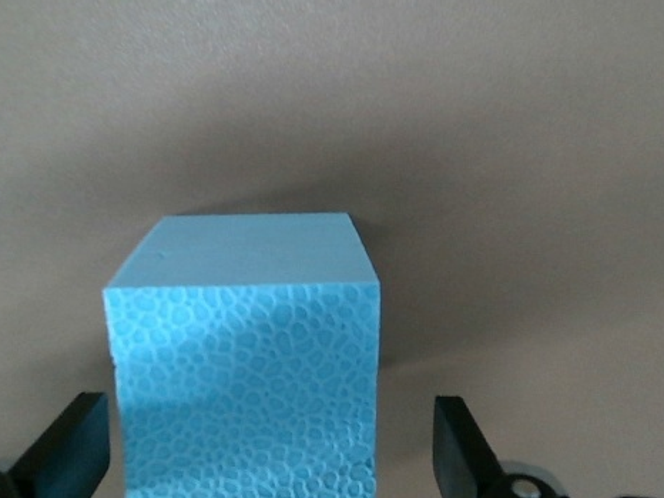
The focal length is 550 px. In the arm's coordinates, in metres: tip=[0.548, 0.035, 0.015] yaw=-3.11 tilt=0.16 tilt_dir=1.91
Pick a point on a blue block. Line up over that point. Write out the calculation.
Blue block: at (244, 398)
Where the gripper would land: (273, 406)
Gap right in the image ≈ -0.005 m
Gap up in the image ≈ 0.027 m
Image right, in the arm's axes = (cos(yaw), sin(yaw)) = (cos(-3.11), sin(-3.11)) = (-1.000, -0.032)
Image up, in the arm's axes = (-sin(yaw), cos(yaw)) = (0.032, -1.000)
Move = gap right × image right + gap up × image up = -0.005 × (-1.000, -0.032) + 0.027 × (0.032, -1.000) = (0.006, -0.027) m
New position = tip + move = (0.548, 0.035) + (0.006, -0.027) = (0.554, 0.008) m
Length of the move = √(0.006² + (-0.027)²) = 0.028 m
Already lined up (within 0.02 m)? 0.028 ≥ 0.02, so no
